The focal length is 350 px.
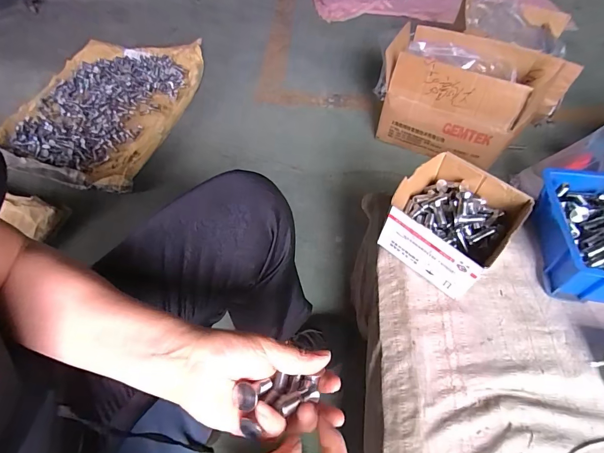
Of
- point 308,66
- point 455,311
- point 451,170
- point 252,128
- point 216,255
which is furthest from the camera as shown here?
point 308,66

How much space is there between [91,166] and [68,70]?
23.60 inches

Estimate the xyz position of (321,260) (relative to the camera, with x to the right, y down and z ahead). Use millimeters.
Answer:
(48, 80, 842)

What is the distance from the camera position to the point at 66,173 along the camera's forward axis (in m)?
0.952

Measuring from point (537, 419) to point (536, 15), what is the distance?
4.265 ft

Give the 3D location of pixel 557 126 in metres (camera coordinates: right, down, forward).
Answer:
(0.935, -0.366, 1.285)

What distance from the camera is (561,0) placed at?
79.41 inches

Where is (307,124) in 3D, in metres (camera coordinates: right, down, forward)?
(0.018, -0.330, 1.144)

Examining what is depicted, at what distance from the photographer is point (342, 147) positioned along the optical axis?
3.592 feet

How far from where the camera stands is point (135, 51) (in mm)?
1395

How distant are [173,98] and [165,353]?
119.0 cm

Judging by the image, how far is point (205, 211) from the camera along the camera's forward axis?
380 mm

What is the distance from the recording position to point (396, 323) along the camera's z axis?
0.437 metres

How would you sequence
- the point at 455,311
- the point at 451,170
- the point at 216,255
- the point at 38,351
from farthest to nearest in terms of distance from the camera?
the point at 451,170, the point at 455,311, the point at 216,255, the point at 38,351

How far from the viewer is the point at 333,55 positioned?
4.955ft

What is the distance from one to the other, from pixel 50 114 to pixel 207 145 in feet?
1.887

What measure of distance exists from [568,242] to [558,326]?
0.105 meters

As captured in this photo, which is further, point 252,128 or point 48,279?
point 252,128

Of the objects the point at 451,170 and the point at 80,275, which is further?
the point at 451,170

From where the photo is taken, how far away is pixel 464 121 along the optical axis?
3.139 ft

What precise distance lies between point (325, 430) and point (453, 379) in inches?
8.86

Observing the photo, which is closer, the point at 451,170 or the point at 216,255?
the point at 216,255

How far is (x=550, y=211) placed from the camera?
1.623 ft
